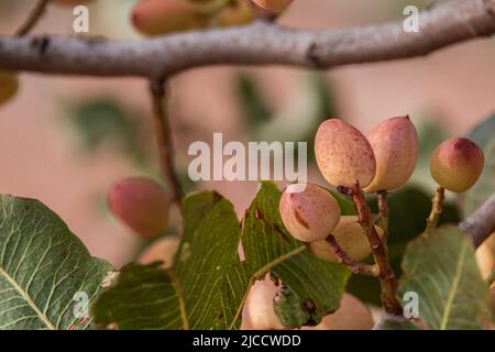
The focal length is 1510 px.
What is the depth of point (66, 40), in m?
0.657
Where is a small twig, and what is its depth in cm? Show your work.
Position in the image: (376, 250)
Edge pixels: (353, 183), (398, 315)
Span in the image = √((398 − 353)² + (315 − 183)²) = 139 px
True span ≈ 4.0 cm
Depth = focal length × true span / span in the image = 1510 × 4.0 / 139 = 43.5 cm
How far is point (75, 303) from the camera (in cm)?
46.5
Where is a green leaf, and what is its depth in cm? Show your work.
Position in the image: (221, 271)
Edge pixels: (96, 304), (344, 268)
Span in the image = √((344 − 96)² + (304 − 268)²) = 251 px
True span ≈ 7.3 cm
Depth = focal length × true span / span in the image = 1510 × 7.3 / 251 = 43.9 cm
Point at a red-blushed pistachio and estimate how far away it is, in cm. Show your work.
Position in the image: (393, 153)
Edge pixels: (385, 189), (402, 117)
Span in the image = √((402 − 385)² + (189 − 117)²) = 74 px
True span ≈ 2.2 cm
Depth = focal length × true span / span in the image = 1510 × 2.2 / 74 = 44.9 cm
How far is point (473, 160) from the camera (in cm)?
45.8
